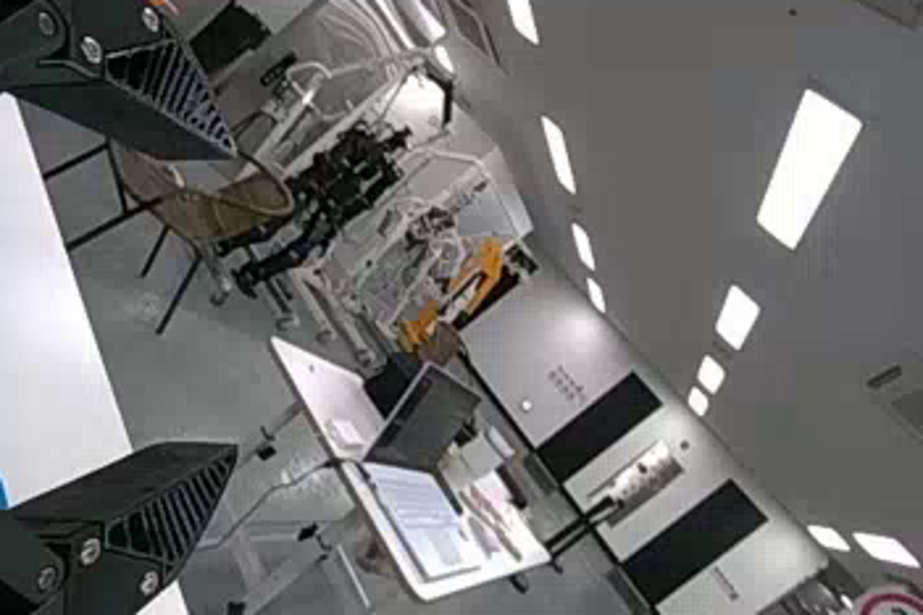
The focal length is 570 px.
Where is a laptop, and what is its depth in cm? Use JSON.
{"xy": [437, 403], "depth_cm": 121.2}
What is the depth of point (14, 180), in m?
0.635
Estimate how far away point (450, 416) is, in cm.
129.3
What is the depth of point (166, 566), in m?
0.139
